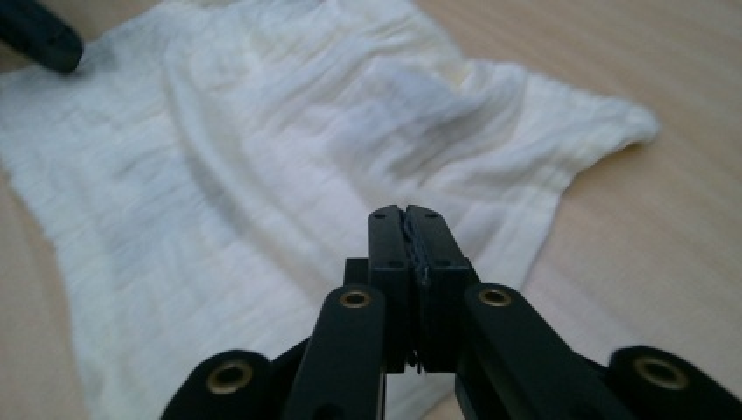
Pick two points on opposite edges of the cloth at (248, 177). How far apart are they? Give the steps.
Actual size: about 24.8 cm
Endpoints: (55, 247), (538, 73)
Size in pixels = sqrt((538 - 55)^2 + (247 - 73)^2) = 513 px
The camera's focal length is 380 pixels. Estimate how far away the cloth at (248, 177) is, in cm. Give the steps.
Depth = focal length * actual size / size in pixels = 380 * 24.8 / 513 = 18.4 cm
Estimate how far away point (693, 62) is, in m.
0.20
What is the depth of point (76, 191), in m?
0.18
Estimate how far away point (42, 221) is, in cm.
17.5
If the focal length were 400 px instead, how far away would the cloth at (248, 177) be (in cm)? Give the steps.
Depth = focal length * actual size / size in pixels = 400 * 24.8 / 513 = 19.3 cm
